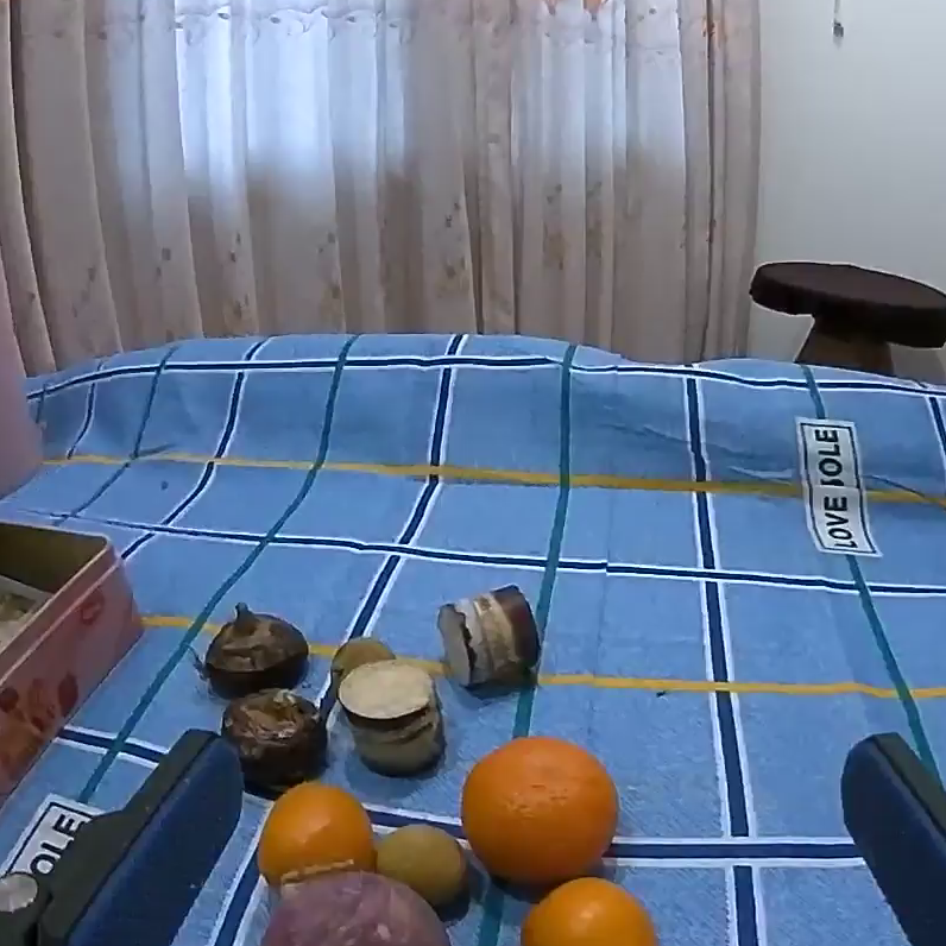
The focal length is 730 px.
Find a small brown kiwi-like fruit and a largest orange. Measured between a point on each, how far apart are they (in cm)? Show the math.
Small brown kiwi-like fruit: pixel (256, 650), depth ≈ 27.0 cm
Largest orange: pixel (540, 800), depth ≈ 19.6 cm
Offset across the image ≈ 11.5 cm
Depth offset = 27.0 - 19.6 = 7.4 cm
Straight-line distance = sqrt(offset across the image^2 + depth offset^2) = sqrt(11.5^2 + 7.4^2) = 13.7 cm
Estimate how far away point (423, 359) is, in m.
0.462
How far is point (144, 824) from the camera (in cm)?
7.9
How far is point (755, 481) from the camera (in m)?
0.398
